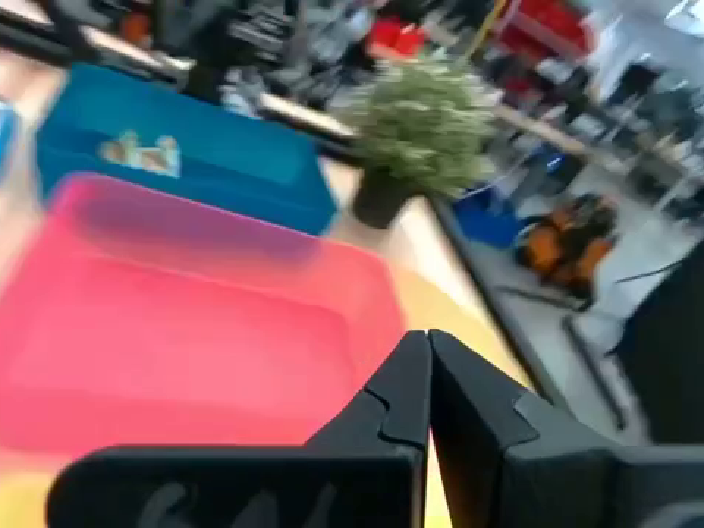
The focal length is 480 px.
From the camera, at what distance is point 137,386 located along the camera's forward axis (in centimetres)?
31.1

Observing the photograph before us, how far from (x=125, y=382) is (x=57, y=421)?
0.225 feet

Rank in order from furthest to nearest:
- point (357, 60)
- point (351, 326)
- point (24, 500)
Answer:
point (357, 60)
point (351, 326)
point (24, 500)

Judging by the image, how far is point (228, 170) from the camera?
1.879ft

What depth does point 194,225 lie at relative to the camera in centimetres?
38.6

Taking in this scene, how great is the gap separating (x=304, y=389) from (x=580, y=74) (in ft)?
13.247

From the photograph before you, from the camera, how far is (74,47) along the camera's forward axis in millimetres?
586

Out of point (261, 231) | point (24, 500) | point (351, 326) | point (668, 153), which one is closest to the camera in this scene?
point (24, 500)

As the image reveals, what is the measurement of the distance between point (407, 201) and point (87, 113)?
364 millimetres

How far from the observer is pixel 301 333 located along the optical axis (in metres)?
0.414

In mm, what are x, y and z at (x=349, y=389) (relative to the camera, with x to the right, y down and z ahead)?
(-1, 101, 385)

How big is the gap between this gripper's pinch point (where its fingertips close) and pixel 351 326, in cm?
33.4

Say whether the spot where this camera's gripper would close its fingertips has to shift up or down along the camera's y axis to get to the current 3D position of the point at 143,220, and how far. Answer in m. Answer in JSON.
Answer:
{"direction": "up", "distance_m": 0.052}

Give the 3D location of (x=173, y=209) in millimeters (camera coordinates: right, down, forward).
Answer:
(-137, -42, 374)

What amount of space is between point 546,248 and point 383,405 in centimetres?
287.9

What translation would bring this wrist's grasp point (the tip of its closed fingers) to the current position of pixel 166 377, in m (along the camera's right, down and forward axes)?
(-0.141, 0.057, 0.217)

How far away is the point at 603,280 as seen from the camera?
10.616 ft

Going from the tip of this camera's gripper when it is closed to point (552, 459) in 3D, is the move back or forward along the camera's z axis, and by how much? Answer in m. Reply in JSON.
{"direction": "back", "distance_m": 0.064}

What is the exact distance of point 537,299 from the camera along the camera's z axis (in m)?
2.657

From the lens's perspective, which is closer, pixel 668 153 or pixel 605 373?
pixel 605 373

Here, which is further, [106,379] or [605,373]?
[605,373]

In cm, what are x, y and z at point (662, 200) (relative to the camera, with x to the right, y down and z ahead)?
(284.0, -58.4, 418.2)

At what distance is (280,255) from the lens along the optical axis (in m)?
0.417

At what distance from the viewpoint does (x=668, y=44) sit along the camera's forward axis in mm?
3983

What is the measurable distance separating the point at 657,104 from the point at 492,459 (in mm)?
4969

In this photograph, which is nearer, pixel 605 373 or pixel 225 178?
pixel 225 178

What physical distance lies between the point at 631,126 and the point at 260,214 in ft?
14.446
